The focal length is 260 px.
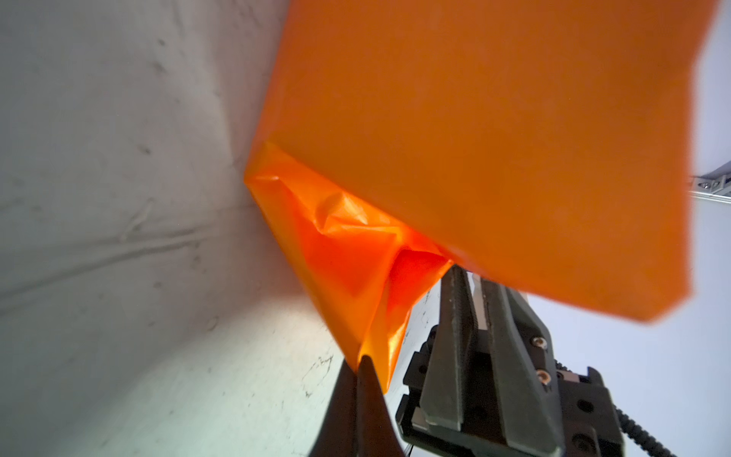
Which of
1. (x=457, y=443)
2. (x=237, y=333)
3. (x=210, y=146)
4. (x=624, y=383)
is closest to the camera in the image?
(x=210, y=146)

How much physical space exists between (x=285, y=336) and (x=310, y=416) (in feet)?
0.236

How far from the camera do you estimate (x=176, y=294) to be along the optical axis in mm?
68

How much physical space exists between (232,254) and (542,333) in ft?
0.509

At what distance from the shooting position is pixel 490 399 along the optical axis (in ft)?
0.429

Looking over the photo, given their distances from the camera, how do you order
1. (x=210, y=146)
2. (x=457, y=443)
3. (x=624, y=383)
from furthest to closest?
(x=624, y=383), (x=457, y=443), (x=210, y=146)

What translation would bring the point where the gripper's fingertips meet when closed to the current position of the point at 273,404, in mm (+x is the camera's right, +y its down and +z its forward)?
(-40, 26, 23)

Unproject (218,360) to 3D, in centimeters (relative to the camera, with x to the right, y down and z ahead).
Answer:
(-4.7, 4.2, 8.5)

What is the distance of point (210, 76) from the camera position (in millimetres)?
60

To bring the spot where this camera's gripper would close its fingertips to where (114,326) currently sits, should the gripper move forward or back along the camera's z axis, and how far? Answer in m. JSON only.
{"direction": "back", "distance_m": 0.036}

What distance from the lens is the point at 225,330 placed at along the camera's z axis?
0.085m

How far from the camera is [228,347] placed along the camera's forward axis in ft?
0.287

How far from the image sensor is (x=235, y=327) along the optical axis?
0.288ft

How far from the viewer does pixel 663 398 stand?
1.622 ft

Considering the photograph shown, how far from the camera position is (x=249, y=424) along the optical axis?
10.7cm

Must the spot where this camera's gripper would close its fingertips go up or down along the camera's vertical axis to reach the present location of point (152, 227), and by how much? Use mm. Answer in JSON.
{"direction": "up", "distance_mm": 50}

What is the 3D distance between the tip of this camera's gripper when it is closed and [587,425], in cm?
10.0

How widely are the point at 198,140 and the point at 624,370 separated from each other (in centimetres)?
80.1

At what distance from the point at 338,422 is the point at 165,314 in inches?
2.05

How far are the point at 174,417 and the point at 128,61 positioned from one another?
0.090m

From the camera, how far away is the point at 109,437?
0.064 m

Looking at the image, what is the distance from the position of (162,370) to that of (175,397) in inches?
0.46

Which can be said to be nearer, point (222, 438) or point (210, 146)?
point (210, 146)

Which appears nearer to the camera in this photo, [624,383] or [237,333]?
[237,333]

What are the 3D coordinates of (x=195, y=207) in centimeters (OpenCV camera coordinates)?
(-4.2, -0.5, 6.6)

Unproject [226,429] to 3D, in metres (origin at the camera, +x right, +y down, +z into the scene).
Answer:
(-0.050, 0.072, 0.097)

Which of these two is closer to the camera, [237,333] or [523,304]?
[237,333]
